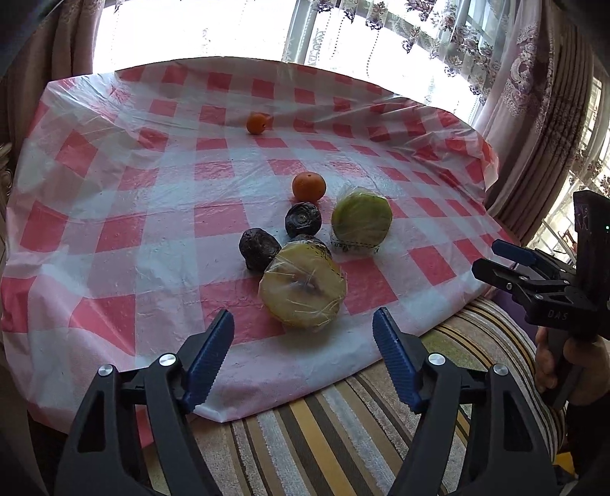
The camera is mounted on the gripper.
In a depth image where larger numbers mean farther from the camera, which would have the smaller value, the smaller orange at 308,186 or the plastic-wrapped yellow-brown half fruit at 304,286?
The plastic-wrapped yellow-brown half fruit.
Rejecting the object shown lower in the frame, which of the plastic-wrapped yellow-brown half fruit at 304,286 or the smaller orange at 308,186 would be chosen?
The smaller orange.
